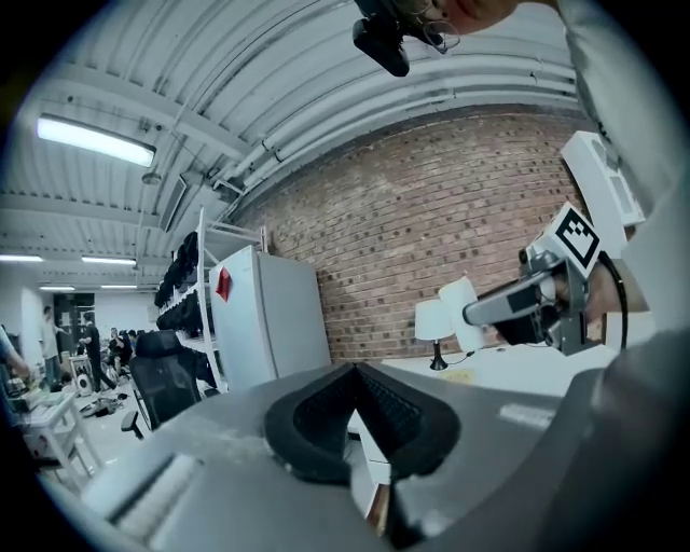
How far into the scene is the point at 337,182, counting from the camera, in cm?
120.2
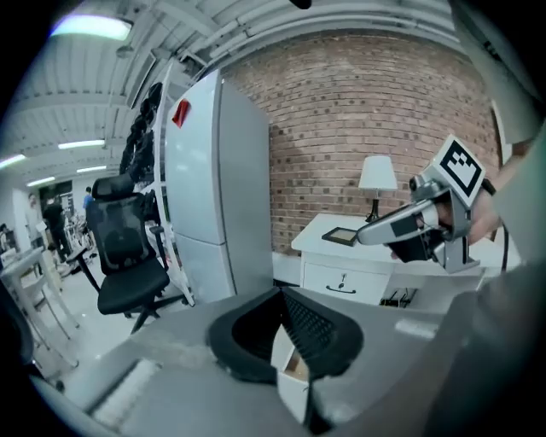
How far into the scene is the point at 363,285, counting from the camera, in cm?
38.4
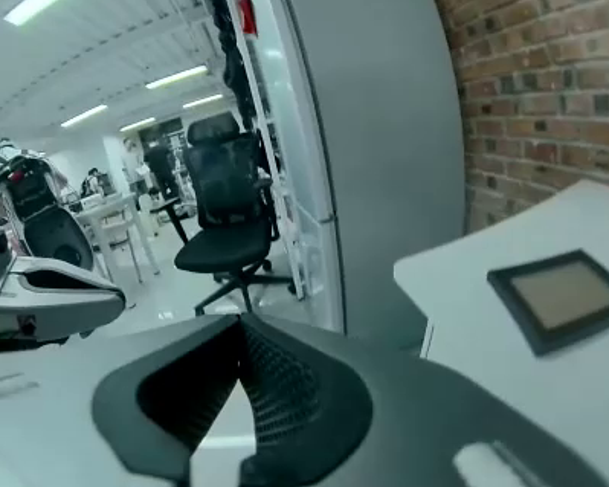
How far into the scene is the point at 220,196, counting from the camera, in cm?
137.2
